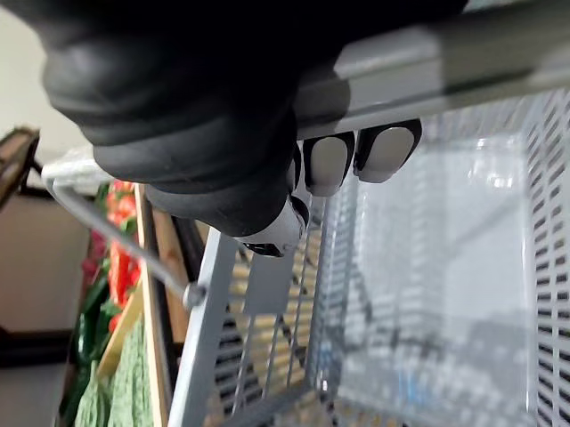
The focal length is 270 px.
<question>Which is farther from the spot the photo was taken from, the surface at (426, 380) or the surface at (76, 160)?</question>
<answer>the surface at (426, 380)</answer>
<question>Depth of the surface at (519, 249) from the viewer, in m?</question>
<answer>roughly 0.263 m</answer>
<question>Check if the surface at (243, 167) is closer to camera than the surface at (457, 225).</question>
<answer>yes</answer>
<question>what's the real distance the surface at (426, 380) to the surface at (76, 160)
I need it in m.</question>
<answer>roughly 0.354 m</answer>
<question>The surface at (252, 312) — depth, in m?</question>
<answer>roughly 0.243 m</answer>
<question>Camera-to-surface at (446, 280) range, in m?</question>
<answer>roughly 0.293 m</answer>
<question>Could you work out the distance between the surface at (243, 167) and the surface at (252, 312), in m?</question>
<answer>roughly 0.209 m</answer>
